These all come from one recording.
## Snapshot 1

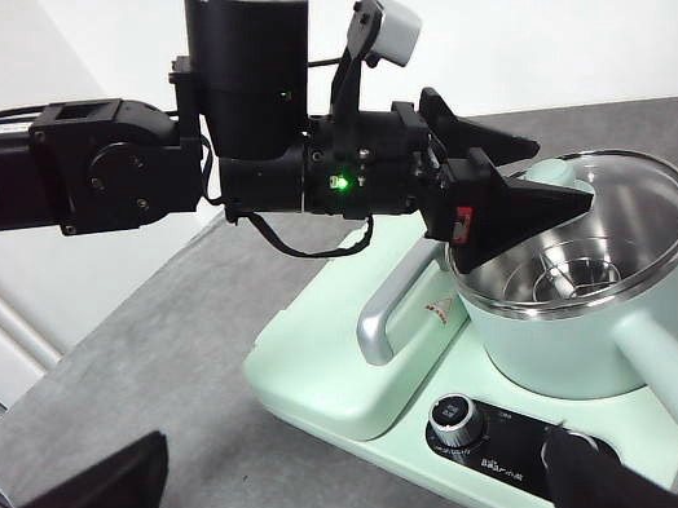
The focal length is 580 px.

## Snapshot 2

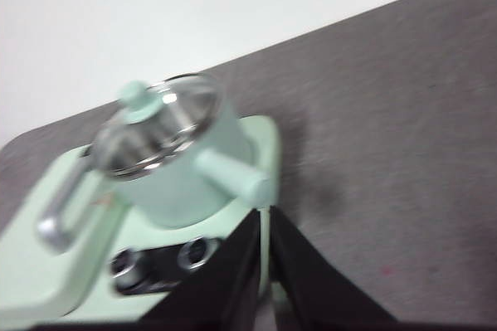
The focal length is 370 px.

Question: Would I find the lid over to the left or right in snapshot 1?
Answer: right

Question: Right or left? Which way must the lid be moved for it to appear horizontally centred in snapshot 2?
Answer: right

